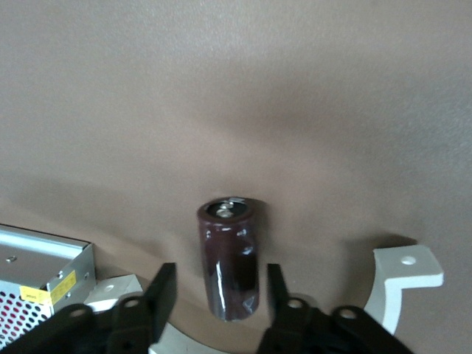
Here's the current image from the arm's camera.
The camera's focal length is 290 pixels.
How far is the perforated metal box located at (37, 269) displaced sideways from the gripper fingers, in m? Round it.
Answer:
Left by 0.11 m
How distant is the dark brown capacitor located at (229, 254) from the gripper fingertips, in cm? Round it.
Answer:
4 cm
